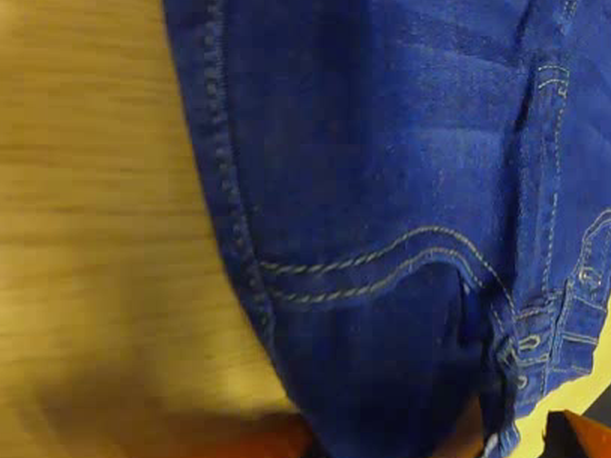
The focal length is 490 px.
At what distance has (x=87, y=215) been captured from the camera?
0.087 m

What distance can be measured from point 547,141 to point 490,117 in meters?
0.045

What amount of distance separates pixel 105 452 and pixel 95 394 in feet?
0.059

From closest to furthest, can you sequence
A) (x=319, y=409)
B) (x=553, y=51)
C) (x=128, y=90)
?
(x=128, y=90) → (x=319, y=409) → (x=553, y=51)

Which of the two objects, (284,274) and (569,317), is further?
(569,317)

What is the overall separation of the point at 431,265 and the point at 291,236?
42mm

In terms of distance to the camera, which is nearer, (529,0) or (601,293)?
(529,0)

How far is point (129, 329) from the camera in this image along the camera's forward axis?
0.096 meters

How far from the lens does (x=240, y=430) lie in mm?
117

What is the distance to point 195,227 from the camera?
10.1 cm

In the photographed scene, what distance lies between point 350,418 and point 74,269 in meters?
0.078

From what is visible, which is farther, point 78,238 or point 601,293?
point 601,293

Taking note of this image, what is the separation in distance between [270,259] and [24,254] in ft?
0.171

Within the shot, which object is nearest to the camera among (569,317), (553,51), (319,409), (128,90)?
(128,90)

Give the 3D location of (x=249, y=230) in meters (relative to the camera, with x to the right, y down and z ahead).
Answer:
(-0.012, 0.000, 0.101)

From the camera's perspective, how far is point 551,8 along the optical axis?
0.481 ft

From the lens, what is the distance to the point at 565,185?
7.18 inches

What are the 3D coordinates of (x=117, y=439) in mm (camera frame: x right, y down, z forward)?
(-47, 54, 97)

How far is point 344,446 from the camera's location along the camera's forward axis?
0.115 metres

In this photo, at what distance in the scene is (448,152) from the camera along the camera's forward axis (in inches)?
4.83

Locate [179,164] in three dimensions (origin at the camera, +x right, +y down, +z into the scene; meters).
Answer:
(-0.026, -0.014, 0.095)

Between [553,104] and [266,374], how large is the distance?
148 mm

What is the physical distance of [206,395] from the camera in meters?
0.110
